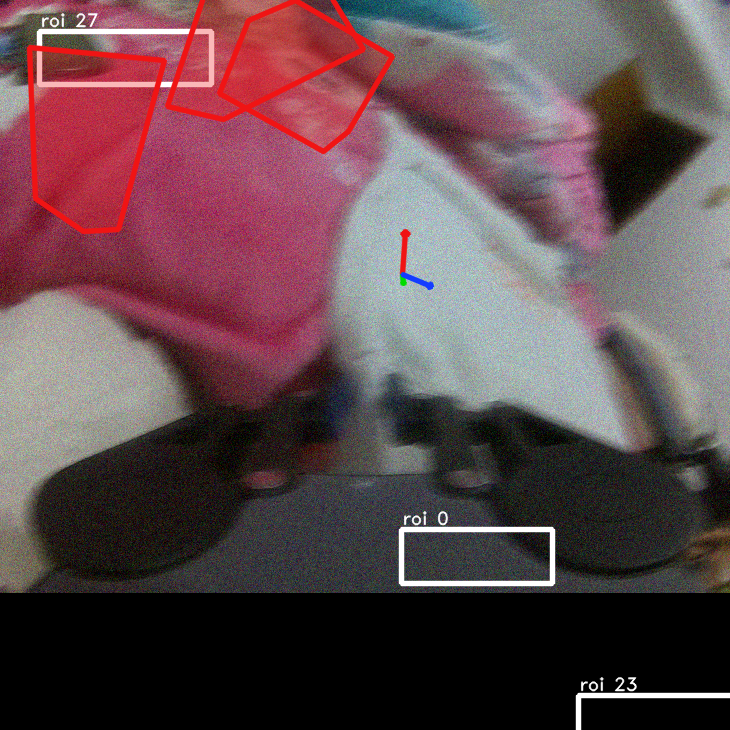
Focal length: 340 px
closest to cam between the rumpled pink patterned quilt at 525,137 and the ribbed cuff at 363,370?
the ribbed cuff

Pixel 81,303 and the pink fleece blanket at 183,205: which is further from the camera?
the pink fleece blanket at 183,205

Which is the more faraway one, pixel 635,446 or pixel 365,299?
pixel 635,446

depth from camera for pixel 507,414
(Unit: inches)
3.5 inches

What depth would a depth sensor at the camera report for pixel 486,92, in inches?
22.8 inches

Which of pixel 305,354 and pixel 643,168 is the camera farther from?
pixel 643,168

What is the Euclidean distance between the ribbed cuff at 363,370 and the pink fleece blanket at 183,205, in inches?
4.2 inches

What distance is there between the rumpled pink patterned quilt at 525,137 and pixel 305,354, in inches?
31.1 inches

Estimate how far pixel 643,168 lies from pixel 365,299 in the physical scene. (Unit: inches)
111.0 inches

